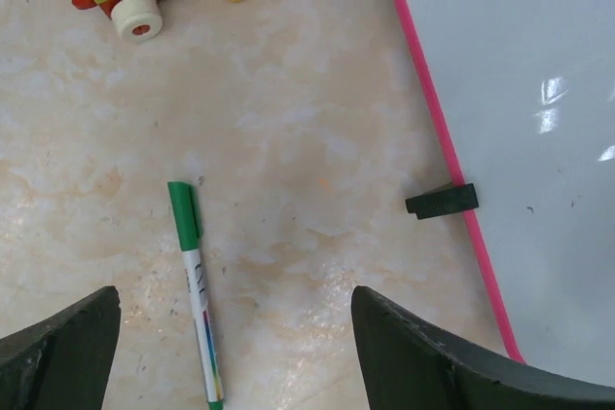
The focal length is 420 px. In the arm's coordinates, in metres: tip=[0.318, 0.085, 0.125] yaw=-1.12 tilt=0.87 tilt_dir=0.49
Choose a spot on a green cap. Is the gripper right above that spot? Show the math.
Green cap: at (182, 194)
Where the gripper would land: (248, 271)
Offset right in the picture ≈ -0.039 m
Offset up in the picture ≈ 0.046 m
Picture right, in the arm's axes = (cos(yaw), sin(yaw)) = (cos(-1.12), sin(-1.12)) = (0.436, -0.900)
Picture up, in the arm's axes = (-sin(yaw), cos(yaw)) = (0.900, 0.436)
Move = offset right · picture right + offset up · picture up = -0.039 · (0.436, -0.900) + 0.046 · (0.900, 0.436) = (0.024, 0.055) m
Target = tip + move = (0.318, 0.085) + (0.024, 0.055) = (0.342, 0.140) m
Length of the move = √(0.024² + 0.055²) = 0.060 m
Lined up (within 0.02 m)? 0.060 ≥ 0.02, so no
